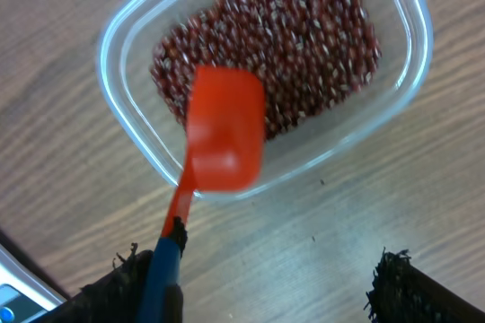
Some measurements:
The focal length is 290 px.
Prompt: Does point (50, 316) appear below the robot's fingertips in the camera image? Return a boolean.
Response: True

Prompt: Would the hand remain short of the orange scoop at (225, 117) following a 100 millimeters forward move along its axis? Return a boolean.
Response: False

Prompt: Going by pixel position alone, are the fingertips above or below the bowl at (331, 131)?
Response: Below

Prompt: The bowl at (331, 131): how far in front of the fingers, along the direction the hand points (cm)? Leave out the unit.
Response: 14.7

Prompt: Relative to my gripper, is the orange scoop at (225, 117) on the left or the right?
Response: left

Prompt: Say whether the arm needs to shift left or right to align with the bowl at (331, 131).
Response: right

